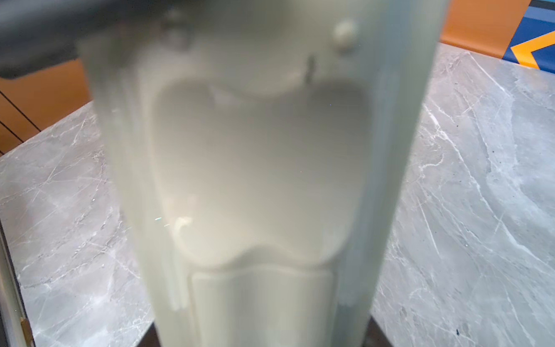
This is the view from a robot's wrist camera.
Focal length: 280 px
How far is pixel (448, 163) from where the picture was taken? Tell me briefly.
36.3 centimetres from the camera.
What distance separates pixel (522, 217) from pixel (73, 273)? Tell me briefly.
~51.7 centimetres
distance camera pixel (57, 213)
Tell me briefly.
Maybe 40.0 centimetres.
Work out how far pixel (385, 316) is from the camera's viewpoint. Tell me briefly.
Roughly 28.0 centimetres.
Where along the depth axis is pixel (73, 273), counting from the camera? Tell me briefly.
The depth is 34.5 centimetres.
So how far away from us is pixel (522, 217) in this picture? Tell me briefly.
That's 31.5 centimetres.
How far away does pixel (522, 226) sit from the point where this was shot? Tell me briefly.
31.0 centimetres from the camera.
